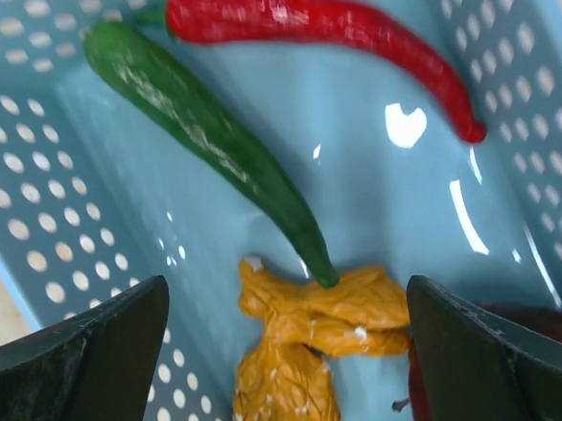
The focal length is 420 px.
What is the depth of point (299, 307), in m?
0.208
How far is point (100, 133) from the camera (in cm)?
22.8
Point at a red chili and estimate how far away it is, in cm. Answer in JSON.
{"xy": [209, 16], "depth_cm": 18.1}
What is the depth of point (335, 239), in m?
0.220
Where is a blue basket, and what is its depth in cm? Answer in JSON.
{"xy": [514, 217], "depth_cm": 20.3}
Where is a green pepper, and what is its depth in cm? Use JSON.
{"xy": [141, 71], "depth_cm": 18.9}
